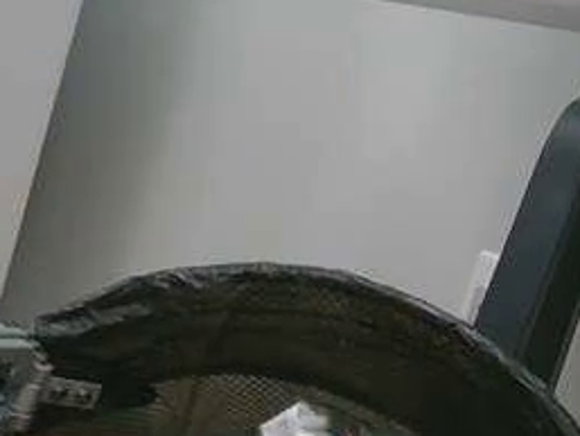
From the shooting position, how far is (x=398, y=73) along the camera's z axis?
1070 millimetres

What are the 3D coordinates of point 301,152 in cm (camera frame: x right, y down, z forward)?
(1.4, -8.2, 113.1)

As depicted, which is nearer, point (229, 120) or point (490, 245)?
point (490, 245)

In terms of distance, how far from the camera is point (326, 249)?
3.588ft

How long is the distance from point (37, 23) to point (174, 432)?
74.6cm

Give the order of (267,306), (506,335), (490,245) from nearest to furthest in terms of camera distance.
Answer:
1. (267,306)
2. (506,335)
3. (490,245)

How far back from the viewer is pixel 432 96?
1.043 m

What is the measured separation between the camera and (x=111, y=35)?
132.1 centimetres

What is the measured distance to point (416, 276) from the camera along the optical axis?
3.370 ft

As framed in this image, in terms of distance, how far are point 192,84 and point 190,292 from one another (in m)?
0.950

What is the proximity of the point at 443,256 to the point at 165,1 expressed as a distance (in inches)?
22.22

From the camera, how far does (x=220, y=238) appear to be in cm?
118.2

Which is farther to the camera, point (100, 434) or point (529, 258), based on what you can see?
point (529, 258)

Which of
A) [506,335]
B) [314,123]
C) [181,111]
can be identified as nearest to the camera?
[506,335]

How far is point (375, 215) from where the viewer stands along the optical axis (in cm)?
106.5

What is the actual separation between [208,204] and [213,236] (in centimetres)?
4.4

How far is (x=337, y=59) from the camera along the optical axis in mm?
1117

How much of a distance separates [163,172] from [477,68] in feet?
1.527

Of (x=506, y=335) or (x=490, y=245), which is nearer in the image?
(x=506, y=335)

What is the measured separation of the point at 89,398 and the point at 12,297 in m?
1.127

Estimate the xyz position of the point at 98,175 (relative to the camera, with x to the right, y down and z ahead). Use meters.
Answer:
(-0.285, -0.063, 1.310)

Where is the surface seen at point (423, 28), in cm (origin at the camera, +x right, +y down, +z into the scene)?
(15.7, -22.4, 106.0)

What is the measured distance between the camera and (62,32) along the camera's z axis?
1.021 meters
